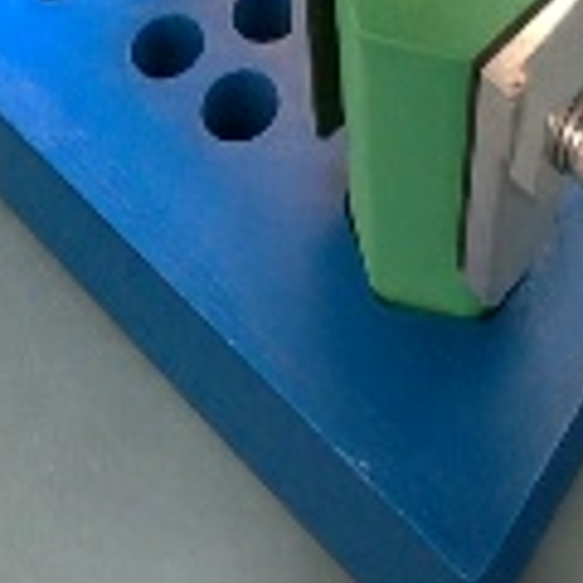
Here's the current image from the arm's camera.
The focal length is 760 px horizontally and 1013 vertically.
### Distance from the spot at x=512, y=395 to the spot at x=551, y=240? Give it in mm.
The distance is about 31 millimetres.

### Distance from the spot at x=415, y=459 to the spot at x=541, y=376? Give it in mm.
The distance is about 28 millimetres.

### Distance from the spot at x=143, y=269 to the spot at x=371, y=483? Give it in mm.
The distance is about 66 millimetres.

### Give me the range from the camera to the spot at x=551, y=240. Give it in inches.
About 6.2 inches from the camera.

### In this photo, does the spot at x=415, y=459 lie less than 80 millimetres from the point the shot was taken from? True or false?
False.

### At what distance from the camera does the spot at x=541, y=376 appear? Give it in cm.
About 14.5 centimetres from the camera.

